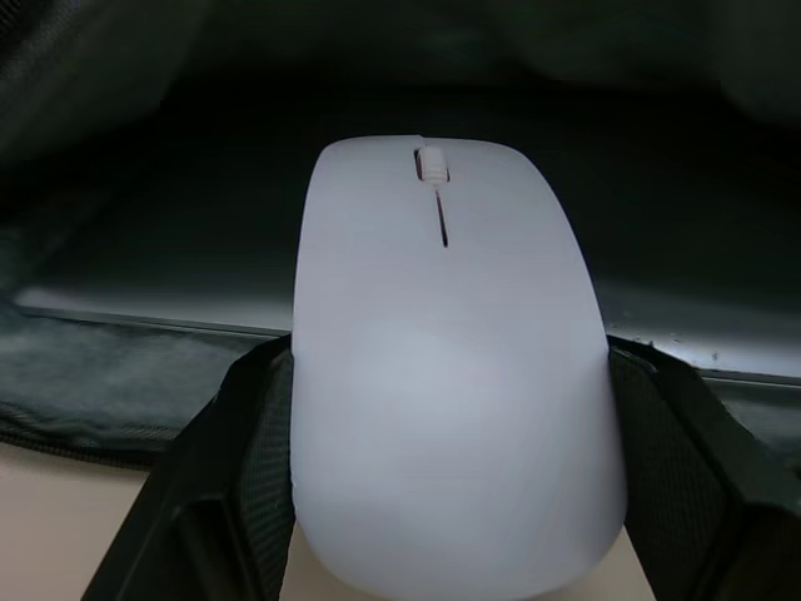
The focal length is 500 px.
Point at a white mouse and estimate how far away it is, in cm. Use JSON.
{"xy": [457, 457], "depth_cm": 7.4}
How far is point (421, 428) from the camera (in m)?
0.075
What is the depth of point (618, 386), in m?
0.081
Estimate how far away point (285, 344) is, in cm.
8.6
